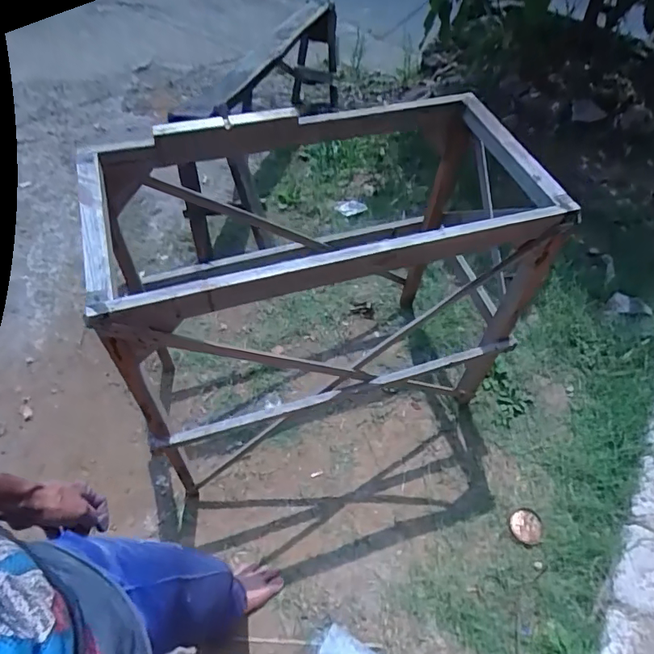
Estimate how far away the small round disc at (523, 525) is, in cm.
132.5
